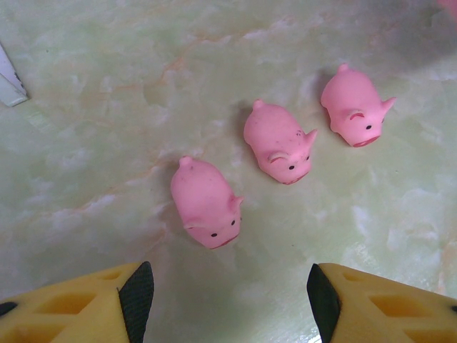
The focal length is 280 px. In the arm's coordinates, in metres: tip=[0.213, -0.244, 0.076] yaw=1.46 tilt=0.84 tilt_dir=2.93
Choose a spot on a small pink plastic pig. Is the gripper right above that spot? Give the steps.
Small pink plastic pig: pixel (353, 103)
Where the gripper would land: (219, 261)
Gap right in the picture ≈ 0.075 m
Gap up in the picture ≈ 0.089 m
Picture right, in the arm's axes = (cos(yaw), sin(yaw)) = (cos(1.46), sin(1.46)) = (0.111, 0.994)
Picture up, in the arm's axes = (-sin(yaw), cos(yaw)) = (-0.994, 0.111)
Move = gap right × picture right + gap up × picture up = 0.075 × (0.111, 0.994) + 0.089 × (-0.994, 0.111) = (-0.080, 0.084) m
Target = tip + move = (0.213, -0.244) + (-0.080, 0.084) = (0.133, -0.160) m
Distance to move = √((-0.080)² + 0.084²) = 0.116 m
Lined up (within 0.02 m)? 0.116 ≥ 0.02, so no
